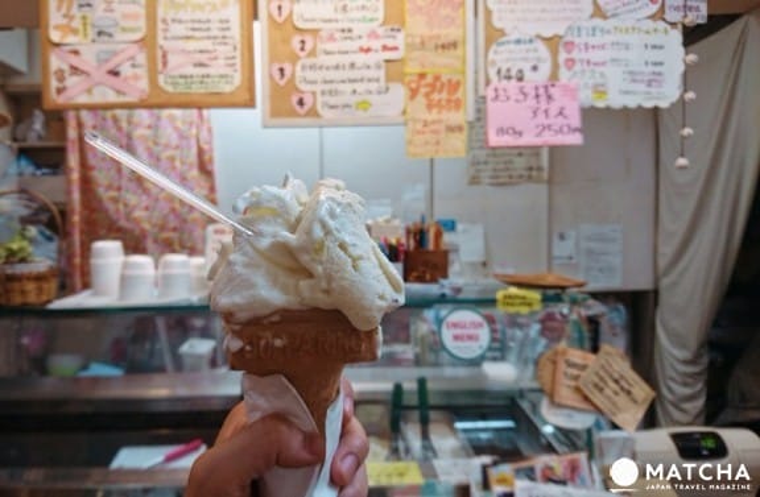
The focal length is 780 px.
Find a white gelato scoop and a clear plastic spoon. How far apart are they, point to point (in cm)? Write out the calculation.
White gelato scoop: pixel (305, 257), depth: about 29.6 cm
Clear plastic spoon: pixel (161, 181), depth: about 29.5 cm
Gap in the image plane: about 6.2 cm
Depth gap = 29.6 - 29.5 = 0.1 cm
Straight-line distance = sqrt(gap in the image plane^2 + depth gap^2) = sqrt(6.2^2 + 0.1^2) = 6.2 cm
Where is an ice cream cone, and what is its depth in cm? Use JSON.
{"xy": [304, 352], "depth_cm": 29.2}
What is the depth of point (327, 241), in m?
0.29
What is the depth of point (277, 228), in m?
0.30
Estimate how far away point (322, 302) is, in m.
0.29
